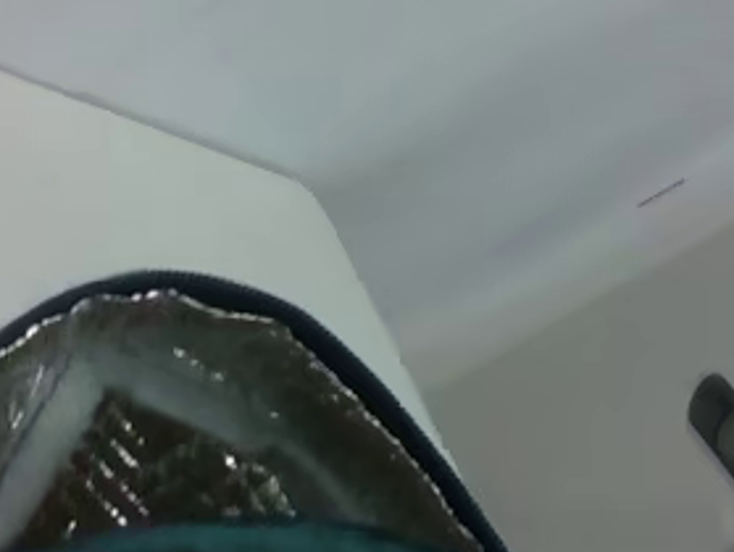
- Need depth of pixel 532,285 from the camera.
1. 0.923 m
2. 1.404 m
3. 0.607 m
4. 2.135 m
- 2
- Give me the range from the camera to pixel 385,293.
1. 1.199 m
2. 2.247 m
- 1
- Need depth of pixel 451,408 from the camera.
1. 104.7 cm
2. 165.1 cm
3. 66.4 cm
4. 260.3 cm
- 2
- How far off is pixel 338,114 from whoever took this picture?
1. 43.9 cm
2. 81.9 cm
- 2
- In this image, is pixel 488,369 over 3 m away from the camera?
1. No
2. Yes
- 1
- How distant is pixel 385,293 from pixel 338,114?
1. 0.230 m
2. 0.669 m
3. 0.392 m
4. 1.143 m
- 3
